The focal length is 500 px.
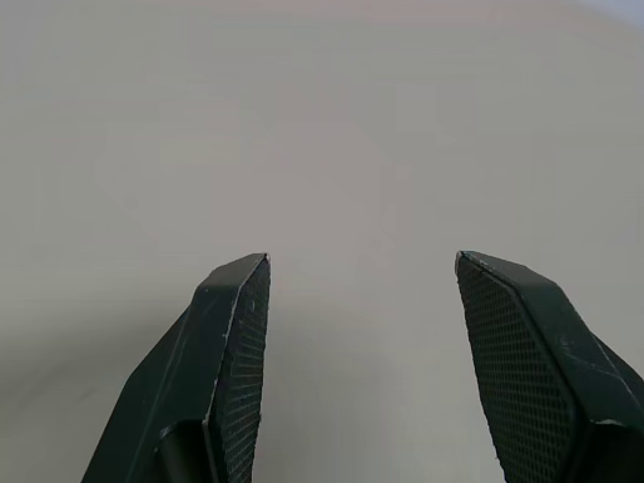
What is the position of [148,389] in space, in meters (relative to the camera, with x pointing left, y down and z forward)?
(0.023, 0.019, 0.065)

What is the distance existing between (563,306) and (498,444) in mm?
28

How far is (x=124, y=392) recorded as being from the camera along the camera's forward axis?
2.57 inches

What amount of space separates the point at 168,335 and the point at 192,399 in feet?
0.043

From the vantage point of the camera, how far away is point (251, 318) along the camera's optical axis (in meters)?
0.083

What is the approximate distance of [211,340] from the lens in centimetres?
6.9

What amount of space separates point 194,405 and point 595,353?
0.053m

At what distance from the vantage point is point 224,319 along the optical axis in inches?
2.84

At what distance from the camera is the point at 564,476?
0.207 ft

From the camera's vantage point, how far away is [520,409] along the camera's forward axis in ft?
0.244

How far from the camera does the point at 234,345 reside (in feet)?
0.236

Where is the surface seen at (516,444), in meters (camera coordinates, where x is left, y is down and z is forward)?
(-0.030, 0.031, 0.076)

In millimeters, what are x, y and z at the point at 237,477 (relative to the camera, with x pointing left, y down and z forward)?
(12, 33, 71)

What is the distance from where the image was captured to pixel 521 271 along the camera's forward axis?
0.280 feet

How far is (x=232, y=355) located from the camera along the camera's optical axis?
2.79 inches
